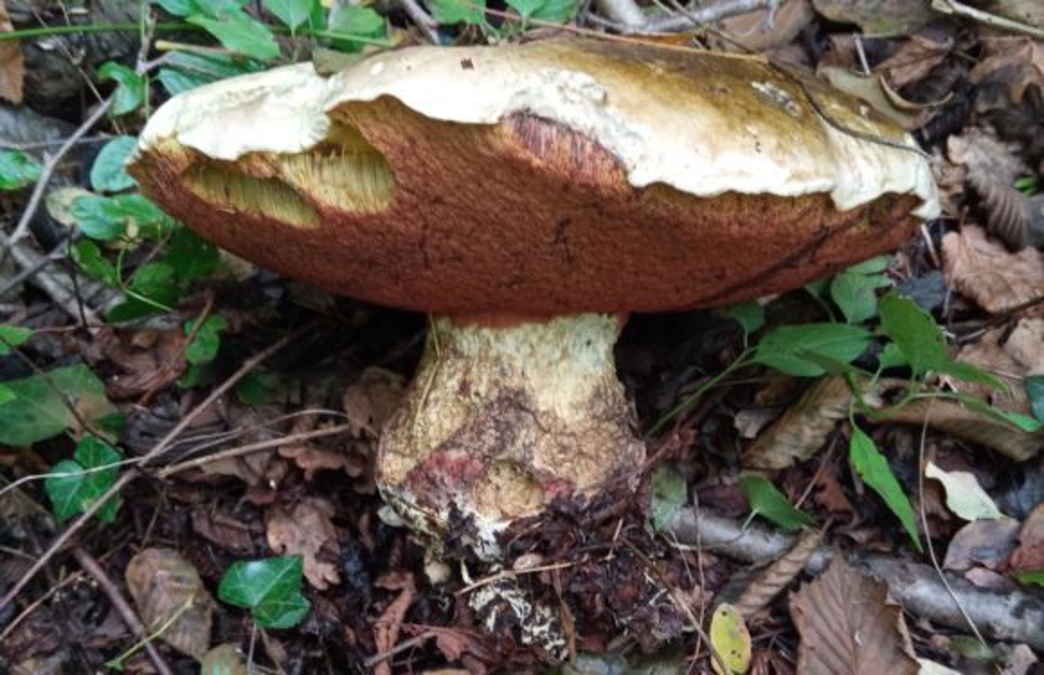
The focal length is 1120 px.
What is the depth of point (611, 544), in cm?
28.5
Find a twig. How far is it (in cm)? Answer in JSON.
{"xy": [249, 449], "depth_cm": 31.2}
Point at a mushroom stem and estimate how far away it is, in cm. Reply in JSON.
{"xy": [508, 422], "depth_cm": 28.7}
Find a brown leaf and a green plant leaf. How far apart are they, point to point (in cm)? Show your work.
Brown leaf: pixel (171, 600), depth ≈ 29.8 cm
Green plant leaf: pixel (810, 346), depth ≈ 31.0 cm
Offset in the image plane ≈ 18.6 cm
Depth offset = 31.0 - 29.8 = 1.2 cm
Total distance = √(offset in the image plane² + depth offset²) = √(18.6² + 1.2²) = 18.6 cm
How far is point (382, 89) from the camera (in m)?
0.209
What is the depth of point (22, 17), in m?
0.375
